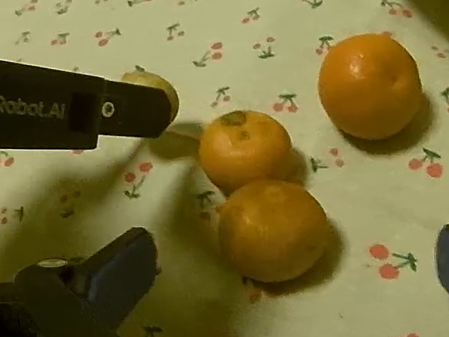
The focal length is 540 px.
A grasp on the orange fruit located at [371, 94] requires a jaw opening of about 4.0 centimetres.
Along the camera's viewing axis, the orange fruit located at [371, 94] is 20.1 centimetres out.
